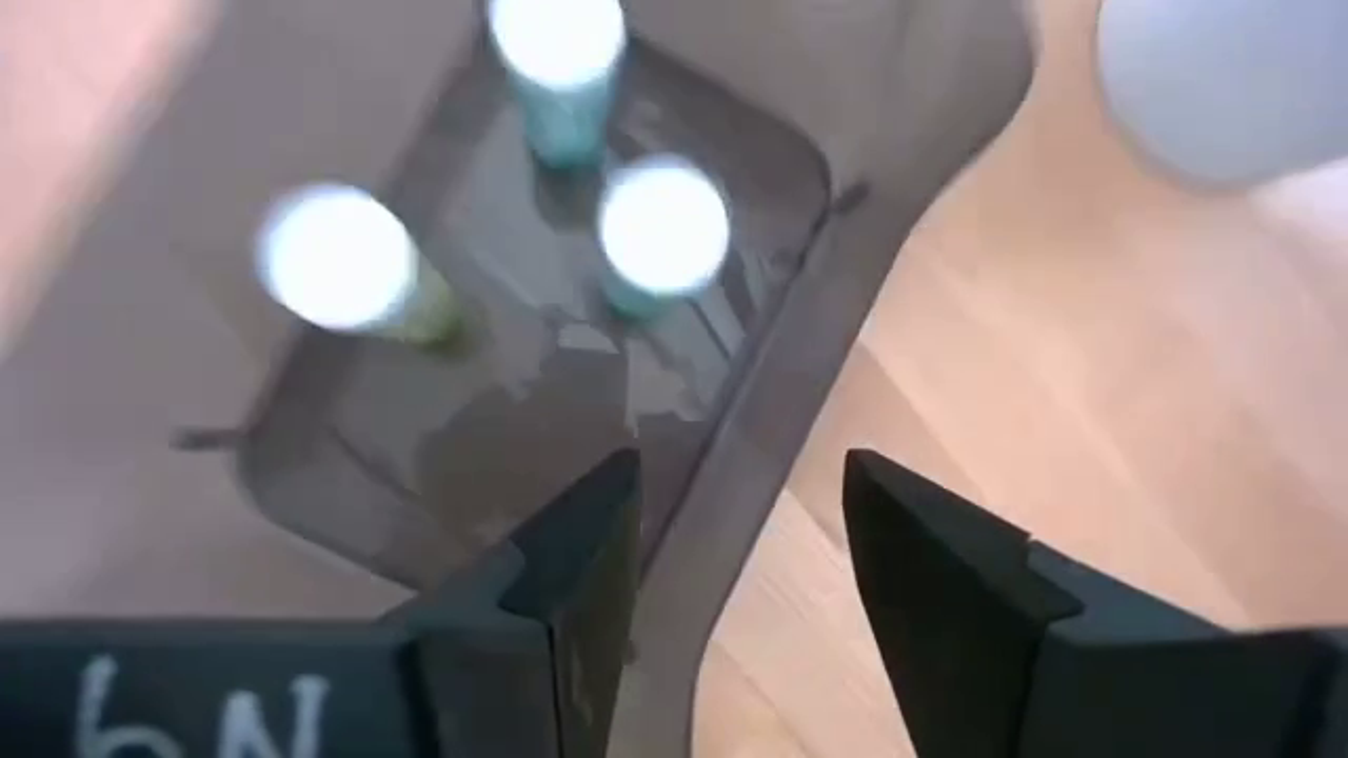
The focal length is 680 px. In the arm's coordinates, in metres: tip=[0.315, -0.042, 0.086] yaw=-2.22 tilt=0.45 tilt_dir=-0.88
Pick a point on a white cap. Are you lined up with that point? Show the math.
White cap: pixel (333, 241)
Going straight down, the gripper lands at: (670, 466)
Error right in the picture ≈ -0.076 m
Error up in the picture ≈ 0.049 m
Picture right, in the arm's axes = (cos(yaw), sin(yaw)) = (cos(-2.22), sin(-2.22)) = (-0.605, -0.797)
Picture up, in the arm's axes = (-sin(yaw), cos(yaw)) = (0.797, -0.605)
Move = error right · picture right + error up · picture up = -0.076 · (-0.605, -0.797) + 0.049 · (0.797, -0.605) = (0.085, 0.031) m
Target = tip + move = (0.315, -0.042) + (0.085, 0.031) = (0.400, -0.011) m
Distance to move = √(0.085² + 0.031²) = 0.090 m
Lined up (within 0.02 m)? 0.090 ≥ 0.02, so no
